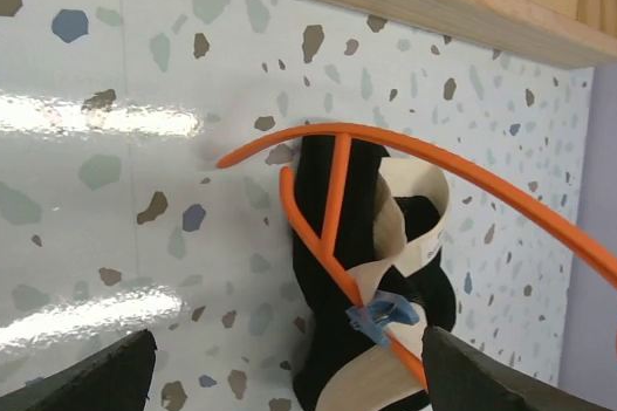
### In this image, is the blue clip less than 47 mm from the tips of the fingers? True or false?
false

